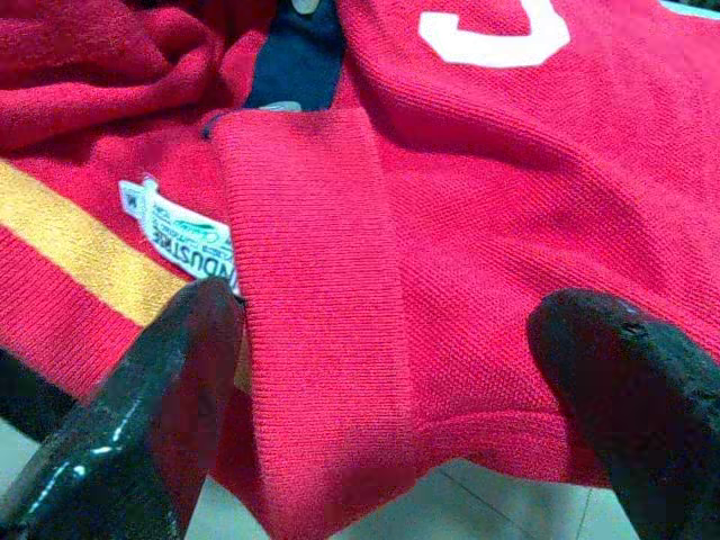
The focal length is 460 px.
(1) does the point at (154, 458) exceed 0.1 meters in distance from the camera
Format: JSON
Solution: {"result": false}
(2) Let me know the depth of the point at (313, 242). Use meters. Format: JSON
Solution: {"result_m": 0.104}
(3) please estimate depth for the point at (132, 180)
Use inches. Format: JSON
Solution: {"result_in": 4.7}
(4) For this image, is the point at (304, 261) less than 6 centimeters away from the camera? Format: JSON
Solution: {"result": false}
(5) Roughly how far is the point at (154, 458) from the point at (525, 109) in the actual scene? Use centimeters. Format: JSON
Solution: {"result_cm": 11.9}
